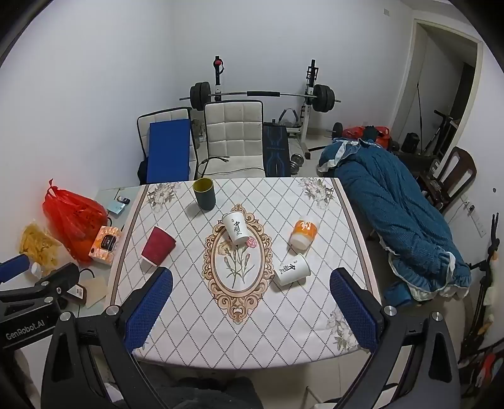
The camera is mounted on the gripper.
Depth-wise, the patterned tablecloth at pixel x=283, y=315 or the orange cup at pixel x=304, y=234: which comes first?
The patterned tablecloth, it seems.
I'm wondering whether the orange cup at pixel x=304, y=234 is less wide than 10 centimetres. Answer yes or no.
yes
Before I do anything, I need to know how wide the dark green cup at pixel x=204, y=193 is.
I'd put it at 7 centimetres.
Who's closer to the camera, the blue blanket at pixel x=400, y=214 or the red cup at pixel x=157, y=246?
The red cup is nearer the lens.
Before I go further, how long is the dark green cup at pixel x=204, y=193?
Somewhere around 12 centimetres.
